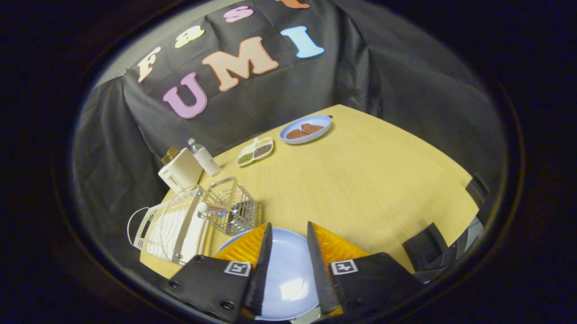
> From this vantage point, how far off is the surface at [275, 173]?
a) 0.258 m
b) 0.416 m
b)
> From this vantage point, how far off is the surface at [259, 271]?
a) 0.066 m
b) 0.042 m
a)
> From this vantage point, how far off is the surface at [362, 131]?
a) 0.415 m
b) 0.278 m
a)
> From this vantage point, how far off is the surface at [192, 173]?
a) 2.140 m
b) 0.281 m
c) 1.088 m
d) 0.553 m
d)
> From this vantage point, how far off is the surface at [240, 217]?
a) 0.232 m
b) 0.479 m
a)
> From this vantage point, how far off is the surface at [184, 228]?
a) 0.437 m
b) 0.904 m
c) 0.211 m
c)
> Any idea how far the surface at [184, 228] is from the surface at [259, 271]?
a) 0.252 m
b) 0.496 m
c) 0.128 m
a)
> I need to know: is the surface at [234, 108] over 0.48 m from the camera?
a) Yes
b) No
a)
